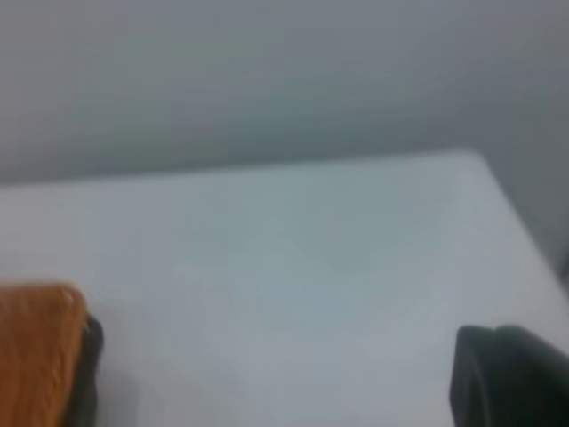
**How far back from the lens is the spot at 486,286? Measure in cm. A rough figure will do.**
Its depth is about 54cm.

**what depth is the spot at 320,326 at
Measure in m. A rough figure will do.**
The depth is 0.51m.

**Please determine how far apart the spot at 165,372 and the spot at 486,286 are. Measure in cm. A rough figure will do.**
That's roughly 32cm.

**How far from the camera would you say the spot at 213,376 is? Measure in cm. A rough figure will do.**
Around 48cm.

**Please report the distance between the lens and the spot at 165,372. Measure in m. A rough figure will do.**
Approximately 0.48m.

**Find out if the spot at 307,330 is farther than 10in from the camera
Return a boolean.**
true

